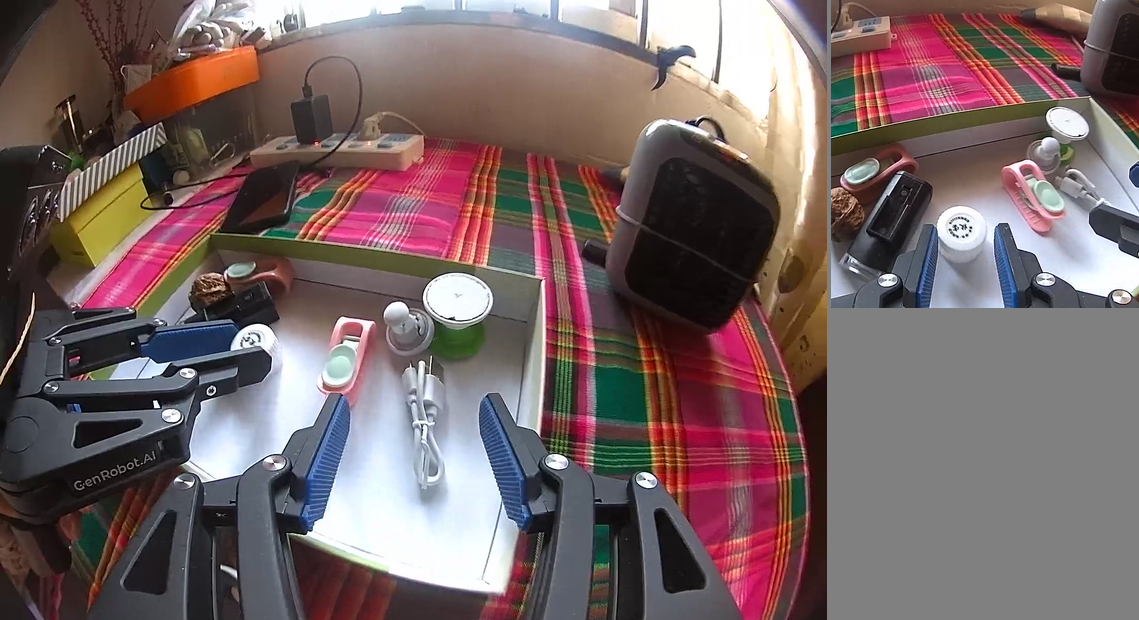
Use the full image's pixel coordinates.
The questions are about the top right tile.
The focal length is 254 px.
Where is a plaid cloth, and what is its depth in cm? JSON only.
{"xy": [945, 69], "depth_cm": 26.9}
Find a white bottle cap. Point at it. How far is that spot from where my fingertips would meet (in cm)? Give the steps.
Where the fingertips would meet: pixel (965, 233), depth ≈ 13.1 cm
White bottle cap: pixel (961, 232), depth ≈ 13.0 cm
Ahead = object depth − fingertip depth = 13.0 − 13.1 = -0.1 cm
Right of the fingertips ≈ -0.2 cm
Down from the fingertips ≈ -0.1 cm
Total distance = √(ahead² + right² + down²) = √((-0.1)² + (-0.2)² + (-0.1)²) = 0.2 cm
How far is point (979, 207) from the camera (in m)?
0.162
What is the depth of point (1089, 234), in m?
0.155
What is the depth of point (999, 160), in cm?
18.8
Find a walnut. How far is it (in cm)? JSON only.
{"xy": [839, 214], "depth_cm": 12.0}
